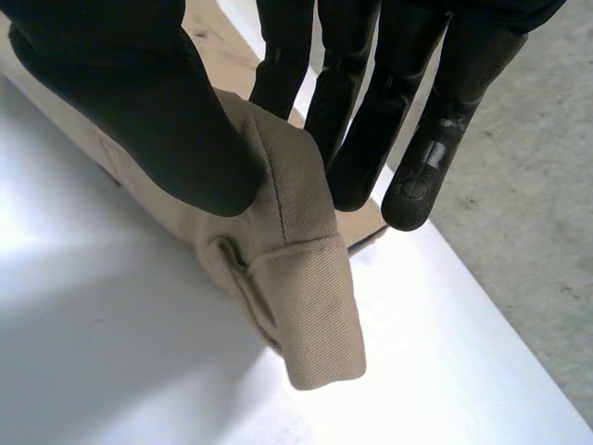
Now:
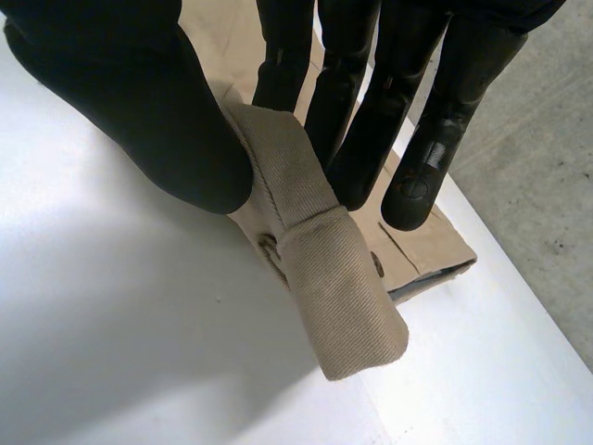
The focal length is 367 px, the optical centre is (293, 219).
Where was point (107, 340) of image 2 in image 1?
out of view
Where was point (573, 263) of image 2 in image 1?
[481, 216]
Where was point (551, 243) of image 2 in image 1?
[463, 199]
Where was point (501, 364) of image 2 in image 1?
[419, 320]
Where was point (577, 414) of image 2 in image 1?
[486, 351]
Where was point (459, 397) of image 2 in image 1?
[378, 359]
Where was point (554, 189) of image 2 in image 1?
[463, 149]
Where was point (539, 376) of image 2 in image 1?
[454, 324]
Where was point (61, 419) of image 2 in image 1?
out of view
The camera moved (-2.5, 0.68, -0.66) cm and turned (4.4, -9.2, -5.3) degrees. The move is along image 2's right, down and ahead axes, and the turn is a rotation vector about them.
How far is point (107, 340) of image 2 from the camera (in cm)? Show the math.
Match in image 1: out of view, so can't triangulate
Depth by eye ≈ 14.6 cm
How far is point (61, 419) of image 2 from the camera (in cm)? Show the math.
Match in image 1: out of view, so can't triangulate
Depth by eye ≈ 12.4 cm
